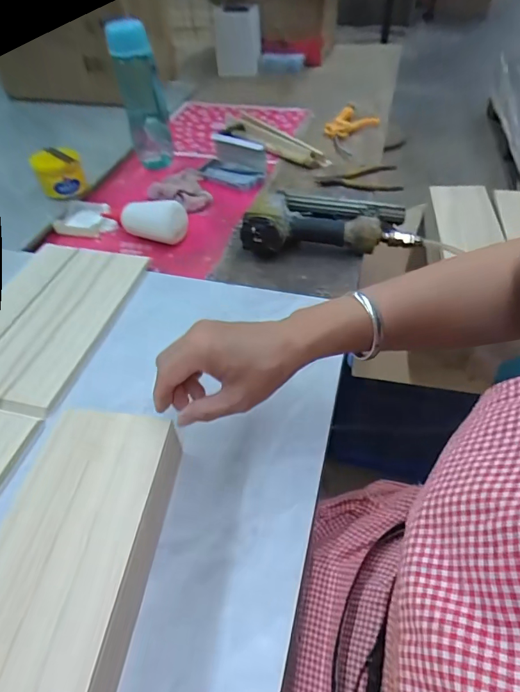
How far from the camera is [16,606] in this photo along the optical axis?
307 millimetres

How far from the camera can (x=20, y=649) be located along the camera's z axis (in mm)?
288

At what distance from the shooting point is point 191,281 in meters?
0.570

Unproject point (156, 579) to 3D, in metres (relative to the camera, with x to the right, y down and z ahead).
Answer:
(-0.083, 0.188, 0.331)

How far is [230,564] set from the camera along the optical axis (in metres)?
0.339

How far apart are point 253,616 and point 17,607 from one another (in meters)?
0.176

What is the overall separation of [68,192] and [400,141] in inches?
94.61

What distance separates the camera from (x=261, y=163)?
2.591 feet

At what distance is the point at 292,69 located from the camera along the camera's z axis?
129.0 centimetres

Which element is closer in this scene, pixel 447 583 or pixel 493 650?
pixel 493 650

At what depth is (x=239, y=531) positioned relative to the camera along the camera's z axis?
0.353 metres

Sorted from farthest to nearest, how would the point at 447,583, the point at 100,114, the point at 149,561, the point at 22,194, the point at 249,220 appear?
the point at 100,114 → the point at 22,194 → the point at 249,220 → the point at 149,561 → the point at 447,583

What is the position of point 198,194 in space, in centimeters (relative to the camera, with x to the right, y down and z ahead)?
(-11.1, -27.2, 73.8)

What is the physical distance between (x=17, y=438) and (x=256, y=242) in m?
0.388

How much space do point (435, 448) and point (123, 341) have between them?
72.9cm

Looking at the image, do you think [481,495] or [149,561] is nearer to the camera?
[481,495]

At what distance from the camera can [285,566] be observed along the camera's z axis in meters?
0.334

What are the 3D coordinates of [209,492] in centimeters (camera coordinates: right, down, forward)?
(-4.6, 13.4, 37.8)

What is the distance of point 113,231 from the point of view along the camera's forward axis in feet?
2.285

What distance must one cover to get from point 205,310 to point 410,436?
0.614 metres

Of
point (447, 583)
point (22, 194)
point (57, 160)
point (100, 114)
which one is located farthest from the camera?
point (100, 114)

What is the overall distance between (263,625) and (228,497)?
0.101m

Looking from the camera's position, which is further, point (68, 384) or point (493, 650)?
point (68, 384)
